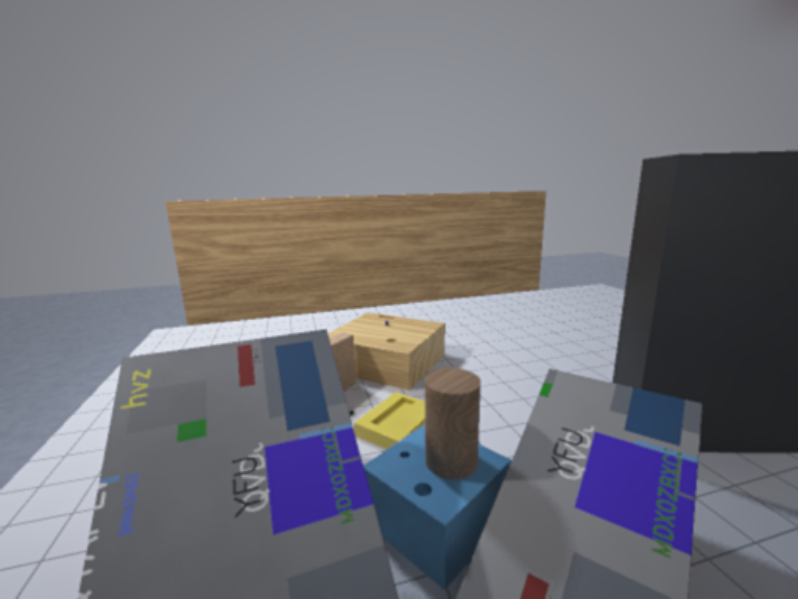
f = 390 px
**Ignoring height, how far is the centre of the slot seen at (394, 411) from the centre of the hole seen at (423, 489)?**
142 mm

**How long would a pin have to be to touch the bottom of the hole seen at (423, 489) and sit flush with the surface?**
6 mm

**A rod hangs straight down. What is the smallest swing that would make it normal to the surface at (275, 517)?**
29 deg

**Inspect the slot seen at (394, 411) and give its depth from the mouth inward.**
5 mm

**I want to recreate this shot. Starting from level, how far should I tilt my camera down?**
16 deg

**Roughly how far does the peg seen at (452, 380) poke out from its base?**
60 mm

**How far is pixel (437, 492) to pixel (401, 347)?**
231 mm

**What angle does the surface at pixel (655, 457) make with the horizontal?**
24 deg

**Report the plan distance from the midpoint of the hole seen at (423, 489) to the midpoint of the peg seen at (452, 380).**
33 mm

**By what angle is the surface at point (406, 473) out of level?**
0 deg

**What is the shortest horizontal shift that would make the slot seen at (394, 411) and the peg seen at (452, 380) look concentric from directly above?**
123 mm

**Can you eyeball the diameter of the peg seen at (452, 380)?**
35 mm

